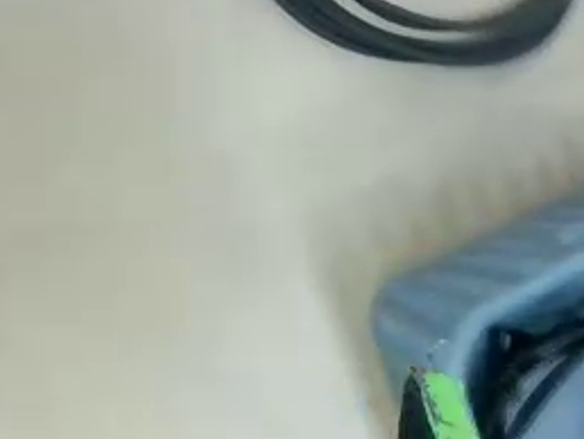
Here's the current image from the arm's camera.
[request] How far is pixel (184, 419) from where the picture was taken?
A. 13.5 inches
B. 7.9 inches
C. 4.6 inches
D. 2.7 inches
[reply] A
[request] From where this photo was taken, how far away is pixel (453, 211)?
A. 29.0 inches
B. 3.4 inches
C. 6.9 inches
D. 14.1 inches
[reply] D
[request] Not the pixel distance, the real one: how far is pixel (453, 211) from pixel (508, 367)?
A. 2.9 inches
B. 5.6 inches
[reply] A
[request] From the camera, how far is pixel (252, 73)?
A. 51.4 inches
B. 26.3 inches
C. 13.4 inches
[reply] C
